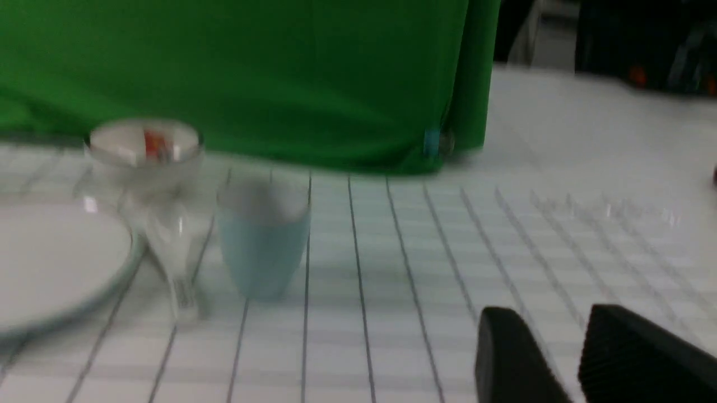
Q: please estimate depth for the point at <460, 134>
(Unit: mm) No need to be exact.
A: The distance from the camera to the point at <460, 134> is 696 millimeters.
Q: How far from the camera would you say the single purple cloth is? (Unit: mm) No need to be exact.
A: I can't see the single purple cloth here.
Q: Give the 3D distance separating the plate near <56, 263> and the point at <584, 28>. (Unit: mm) No need to be exact.
A: Measured in 3D, the distance from the plate near <56, 263> to the point at <584, 28> is 1376 millimeters.
